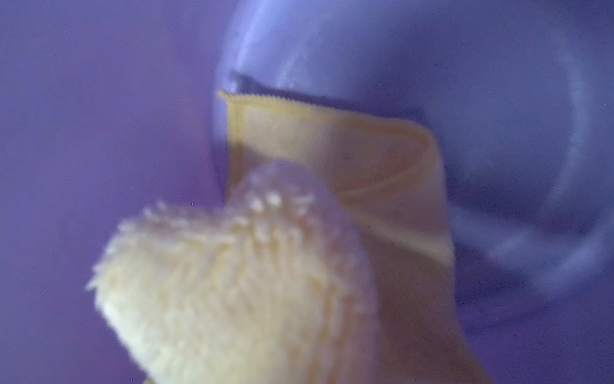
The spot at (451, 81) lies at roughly 13.9 centimeters from the camera.
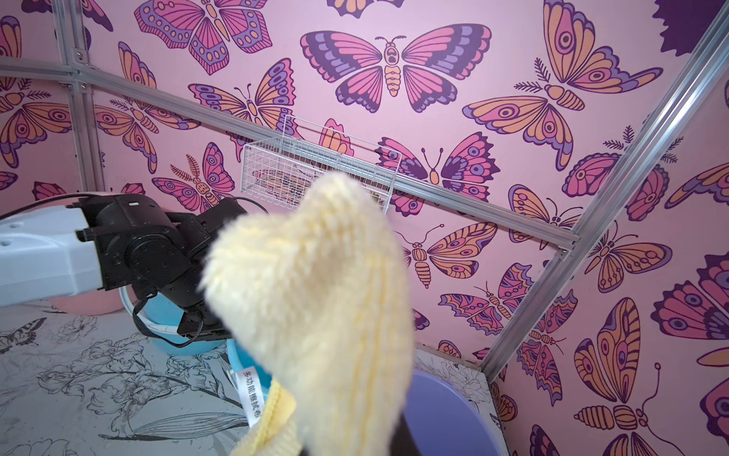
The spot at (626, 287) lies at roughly 44.8 centimeters from the camera.
